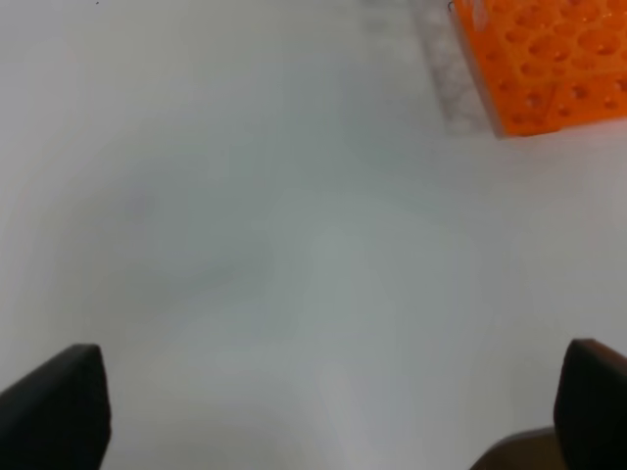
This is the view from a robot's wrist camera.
### In this picture, how far from the camera is the rack at [549, 59]?
[1] 74.8 cm
[2] 37.5 cm
[2] 37.5 cm

### What's the distance from my viewpoint to the spot at [202, 273]?
[1] 36.0 cm
[2] 13.4 cm
[3] 8.2 cm
[4] 22.0 cm
[1] 36.0 cm

### If you stretched a string from the spot at [202, 273] straight to the rack at [549, 59], how long would it be?
[1] 25.3 cm
[2] 5.8 cm
[3] 12.1 cm
[4] 2.8 cm
[1] 25.3 cm

### between the spot at [376, 45] and the spot at [506, 182] which is further from camera
[1] the spot at [506, 182]
[2] the spot at [376, 45]
[2] the spot at [376, 45]

### Find the depth of the spot at [66, 210].
[1] 15.6 cm
[2] 9.9 cm
[3] 39.0 cm
[4] 24.6 cm
[3] 39.0 cm

### How much more distant than the spot at [391, 299] is the spot at [110, 162]?
[1] 12.7 cm
[2] 6.5 cm
[2] 6.5 cm

